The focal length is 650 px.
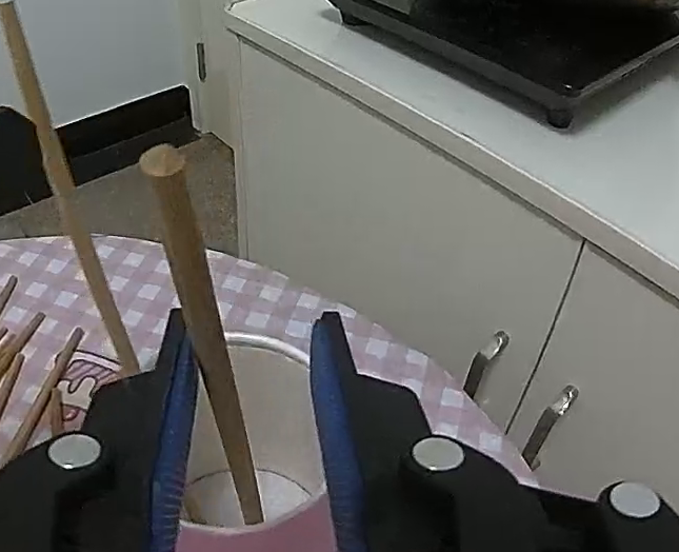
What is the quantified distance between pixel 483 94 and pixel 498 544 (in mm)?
441

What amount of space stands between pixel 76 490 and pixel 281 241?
0.61m

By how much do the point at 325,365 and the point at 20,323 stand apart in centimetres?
32.2

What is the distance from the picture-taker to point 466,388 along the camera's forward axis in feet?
1.69

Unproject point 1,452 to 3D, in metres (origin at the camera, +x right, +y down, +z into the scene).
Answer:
(-0.171, 0.099, 0.300)

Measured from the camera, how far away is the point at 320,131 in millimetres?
545

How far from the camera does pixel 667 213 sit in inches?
14.54

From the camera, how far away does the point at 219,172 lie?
1.71m

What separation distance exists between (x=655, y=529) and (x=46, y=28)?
1.70 m

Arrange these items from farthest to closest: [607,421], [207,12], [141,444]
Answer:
[207,12] → [607,421] → [141,444]

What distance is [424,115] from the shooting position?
0.44 m

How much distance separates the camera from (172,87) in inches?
70.07

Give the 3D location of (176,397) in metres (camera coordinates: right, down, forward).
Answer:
(-0.023, 0.018, 0.093)

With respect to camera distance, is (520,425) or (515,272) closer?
(515,272)

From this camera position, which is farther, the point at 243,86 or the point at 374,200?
the point at 243,86

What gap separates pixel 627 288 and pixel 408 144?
192 mm

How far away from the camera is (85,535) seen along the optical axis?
0.07 m

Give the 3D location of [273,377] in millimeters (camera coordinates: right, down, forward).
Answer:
(-24, 38, 240)

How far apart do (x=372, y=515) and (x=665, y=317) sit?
1.090 feet

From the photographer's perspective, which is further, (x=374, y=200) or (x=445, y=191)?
(x=374, y=200)

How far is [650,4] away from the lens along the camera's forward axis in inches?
17.36

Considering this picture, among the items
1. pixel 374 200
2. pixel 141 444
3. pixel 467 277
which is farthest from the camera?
pixel 374 200

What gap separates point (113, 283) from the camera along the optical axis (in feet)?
1.31
